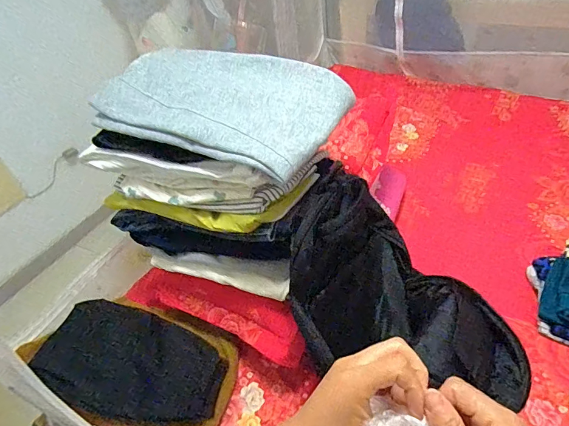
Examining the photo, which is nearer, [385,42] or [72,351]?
[72,351]

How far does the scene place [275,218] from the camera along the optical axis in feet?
2.205

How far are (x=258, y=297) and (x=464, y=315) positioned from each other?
1.262ft

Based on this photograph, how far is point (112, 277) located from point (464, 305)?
35.63 inches

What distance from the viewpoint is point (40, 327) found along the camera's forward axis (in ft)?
3.120

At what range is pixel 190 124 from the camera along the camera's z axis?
25.50 inches

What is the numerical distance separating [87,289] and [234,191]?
2.061 feet

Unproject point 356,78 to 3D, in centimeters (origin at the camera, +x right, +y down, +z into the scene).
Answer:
(33.3, -62.0, 177.0)

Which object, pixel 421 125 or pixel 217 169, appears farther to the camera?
pixel 421 125

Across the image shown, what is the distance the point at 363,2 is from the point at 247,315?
143.7cm

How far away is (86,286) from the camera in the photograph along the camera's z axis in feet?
3.384

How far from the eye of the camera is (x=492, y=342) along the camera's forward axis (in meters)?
0.635

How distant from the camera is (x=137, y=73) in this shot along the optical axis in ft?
2.615

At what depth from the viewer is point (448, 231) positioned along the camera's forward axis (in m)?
1.095

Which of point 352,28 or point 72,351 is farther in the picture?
point 352,28

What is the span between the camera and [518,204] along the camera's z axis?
3.790 ft

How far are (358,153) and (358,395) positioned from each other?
0.717m

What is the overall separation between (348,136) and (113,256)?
70.7cm

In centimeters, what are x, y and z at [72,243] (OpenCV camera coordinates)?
(-103.5, 14.7, 195.2)

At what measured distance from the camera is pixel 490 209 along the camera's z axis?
45.59 inches

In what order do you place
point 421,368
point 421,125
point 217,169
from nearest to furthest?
point 421,368
point 217,169
point 421,125

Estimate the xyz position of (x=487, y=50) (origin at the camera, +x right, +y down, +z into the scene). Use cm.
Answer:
(80.7, -64.7, 149.9)

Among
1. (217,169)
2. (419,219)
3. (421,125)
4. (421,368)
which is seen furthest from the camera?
(421,125)
